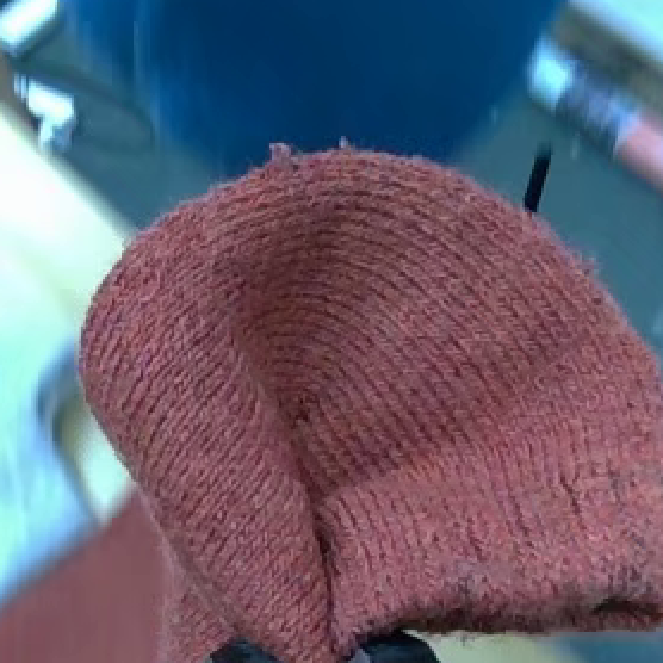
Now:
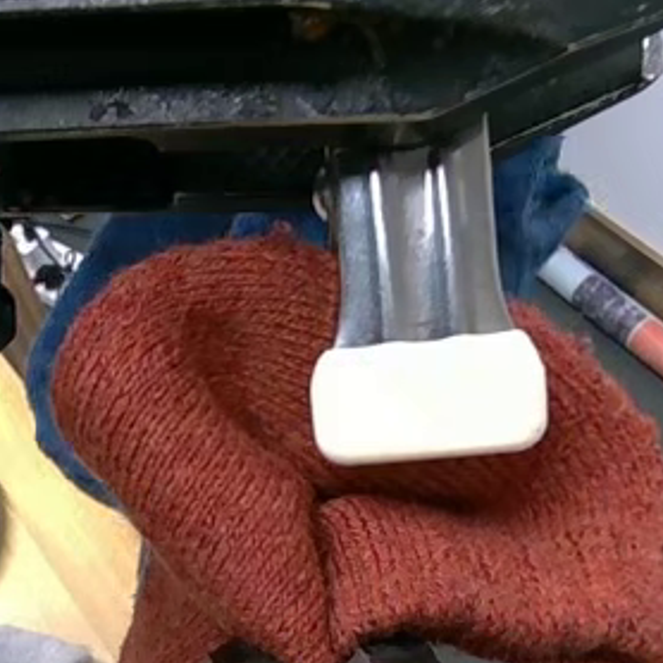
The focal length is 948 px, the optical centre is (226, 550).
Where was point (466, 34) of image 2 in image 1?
moved
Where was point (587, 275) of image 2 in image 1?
[571, 83]
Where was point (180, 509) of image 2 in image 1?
moved
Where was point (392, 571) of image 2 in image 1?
moved
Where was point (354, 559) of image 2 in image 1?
moved
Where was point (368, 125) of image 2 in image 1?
moved
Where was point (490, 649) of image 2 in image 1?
on the gripper
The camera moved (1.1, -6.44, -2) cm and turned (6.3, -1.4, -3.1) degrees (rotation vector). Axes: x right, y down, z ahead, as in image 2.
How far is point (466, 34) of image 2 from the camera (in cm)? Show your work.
Same point in image 1: it moved, so can't triangulate
Estimated depth ≈ 7.6 cm
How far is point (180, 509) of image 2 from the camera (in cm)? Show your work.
Same point in image 1: it moved, so can't triangulate
Estimated depth ≈ 9.1 cm
